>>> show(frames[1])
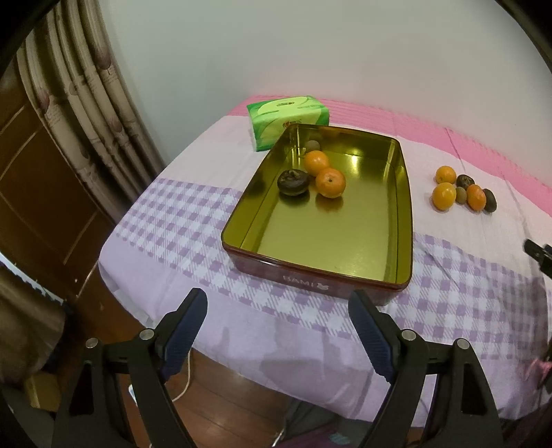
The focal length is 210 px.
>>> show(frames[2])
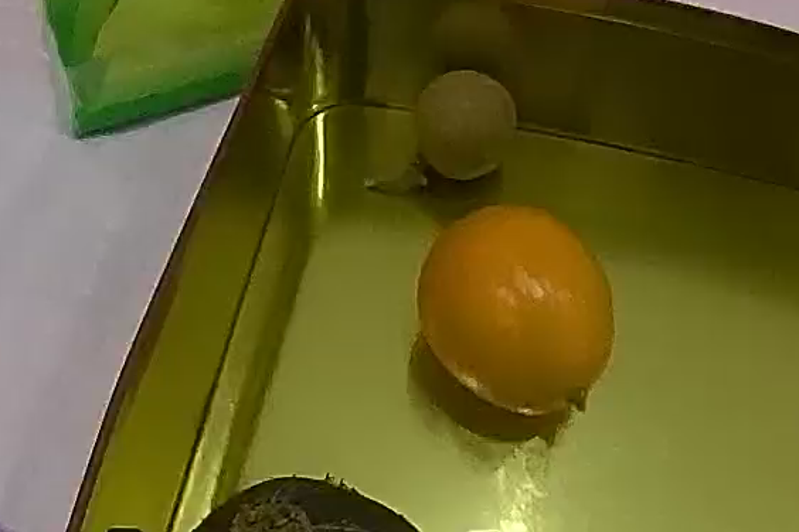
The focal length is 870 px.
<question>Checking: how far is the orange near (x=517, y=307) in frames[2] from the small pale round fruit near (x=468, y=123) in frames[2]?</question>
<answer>Taking depth into account, the orange near (x=517, y=307) in frames[2] and the small pale round fruit near (x=468, y=123) in frames[2] are 5.5 centimetres apart.</answer>
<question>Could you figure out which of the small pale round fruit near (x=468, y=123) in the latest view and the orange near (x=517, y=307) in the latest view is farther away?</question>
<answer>For the small pale round fruit near (x=468, y=123) in the latest view versus the orange near (x=517, y=307) in the latest view, the deeper object is the small pale round fruit.</answer>
